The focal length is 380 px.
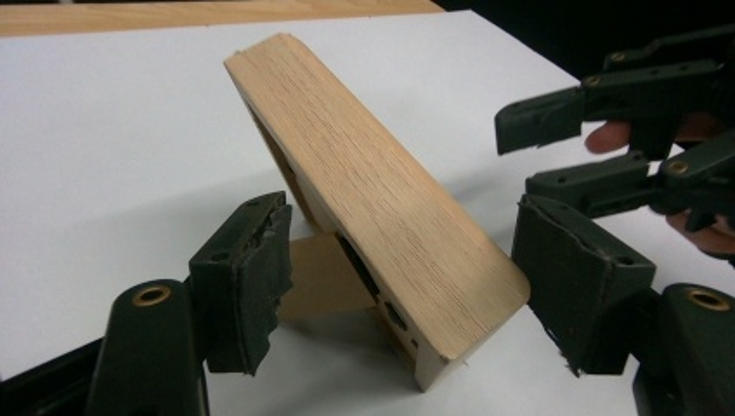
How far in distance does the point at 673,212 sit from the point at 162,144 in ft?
0.904

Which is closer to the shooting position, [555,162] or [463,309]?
[463,309]

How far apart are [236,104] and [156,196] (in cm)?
10.6

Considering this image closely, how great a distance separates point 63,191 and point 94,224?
0.031 m

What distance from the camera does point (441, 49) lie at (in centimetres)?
45.8

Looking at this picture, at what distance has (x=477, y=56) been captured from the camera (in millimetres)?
468

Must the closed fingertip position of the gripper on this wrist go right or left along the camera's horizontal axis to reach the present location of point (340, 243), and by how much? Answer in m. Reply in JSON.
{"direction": "left", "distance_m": 0.019}

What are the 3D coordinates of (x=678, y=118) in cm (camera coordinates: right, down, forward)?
(14.0, -4.0, 16.8)

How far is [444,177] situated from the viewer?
29.6 centimetres

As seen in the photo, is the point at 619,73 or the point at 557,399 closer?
the point at 619,73

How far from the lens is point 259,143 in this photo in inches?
10.66

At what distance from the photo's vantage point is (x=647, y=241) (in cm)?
30.4

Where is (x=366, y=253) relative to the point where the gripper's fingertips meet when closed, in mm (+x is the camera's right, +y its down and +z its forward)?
(-10, 4, -20)

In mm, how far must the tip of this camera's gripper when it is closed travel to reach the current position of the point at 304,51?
73

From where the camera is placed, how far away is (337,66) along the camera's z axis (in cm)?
36.9

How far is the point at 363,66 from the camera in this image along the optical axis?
15.00 inches

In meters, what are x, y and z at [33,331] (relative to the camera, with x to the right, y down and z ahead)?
(-0.143, 0.053, 0.160)

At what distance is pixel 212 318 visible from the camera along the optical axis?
0.070 m

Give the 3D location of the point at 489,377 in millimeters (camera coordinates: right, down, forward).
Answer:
(64, 88, 196)

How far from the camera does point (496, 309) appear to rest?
0.283 feet

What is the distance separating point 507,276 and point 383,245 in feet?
0.098

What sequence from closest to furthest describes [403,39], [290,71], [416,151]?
1. [290,71]
2. [416,151]
3. [403,39]

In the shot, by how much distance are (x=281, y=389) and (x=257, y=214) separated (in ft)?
0.377

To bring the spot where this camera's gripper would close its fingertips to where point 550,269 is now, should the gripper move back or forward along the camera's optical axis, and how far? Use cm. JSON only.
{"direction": "back", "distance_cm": 3.5}

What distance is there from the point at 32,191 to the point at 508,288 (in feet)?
0.810

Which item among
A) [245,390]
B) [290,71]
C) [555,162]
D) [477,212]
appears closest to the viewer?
[290,71]

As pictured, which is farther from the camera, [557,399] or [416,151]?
[416,151]
